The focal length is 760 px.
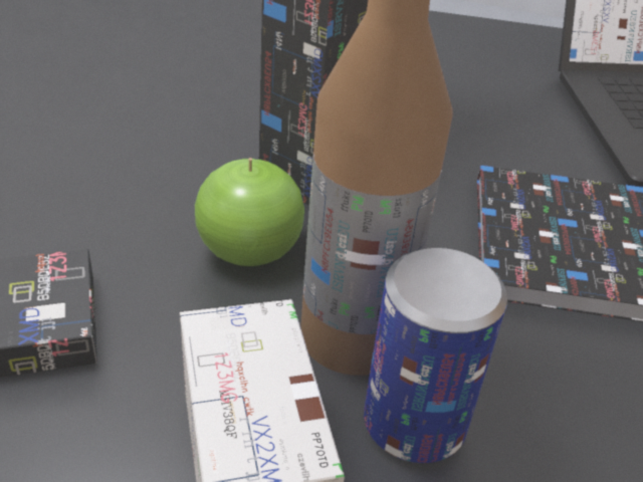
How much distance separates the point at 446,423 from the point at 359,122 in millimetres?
179

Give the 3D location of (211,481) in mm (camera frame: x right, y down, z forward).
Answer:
(-52, 113, 355)

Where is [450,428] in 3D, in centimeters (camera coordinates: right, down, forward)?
(7.5, 10.9, 43.9)

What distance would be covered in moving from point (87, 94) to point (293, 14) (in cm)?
30.8

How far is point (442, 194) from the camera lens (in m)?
0.685

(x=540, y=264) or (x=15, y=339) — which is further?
(x=540, y=264)

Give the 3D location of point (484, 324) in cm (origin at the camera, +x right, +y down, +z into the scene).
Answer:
(8.4, 4.3, 38.9)

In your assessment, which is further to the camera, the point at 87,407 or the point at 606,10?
the point at 606,10

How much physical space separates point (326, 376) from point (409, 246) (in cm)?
11.7

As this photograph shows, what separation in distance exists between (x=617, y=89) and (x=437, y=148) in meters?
0.519

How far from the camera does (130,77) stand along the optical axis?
814mm

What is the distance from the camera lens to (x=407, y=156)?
403 mm

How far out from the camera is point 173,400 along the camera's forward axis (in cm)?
48.6

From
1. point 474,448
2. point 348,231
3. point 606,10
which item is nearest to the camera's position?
point 348,231

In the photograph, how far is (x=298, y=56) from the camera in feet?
1.909

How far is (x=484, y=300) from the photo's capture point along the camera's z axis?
0.398m

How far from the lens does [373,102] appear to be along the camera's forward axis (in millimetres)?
391

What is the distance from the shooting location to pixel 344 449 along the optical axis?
0.465 meters

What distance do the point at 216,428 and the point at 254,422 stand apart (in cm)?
1.9

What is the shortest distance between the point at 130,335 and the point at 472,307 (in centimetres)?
25.1

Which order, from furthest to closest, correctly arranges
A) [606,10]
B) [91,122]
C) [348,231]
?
[606,10] → [91,122] → [348,231]

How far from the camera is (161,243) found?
1.984ft

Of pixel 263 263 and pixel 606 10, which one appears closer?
pixel 263 263
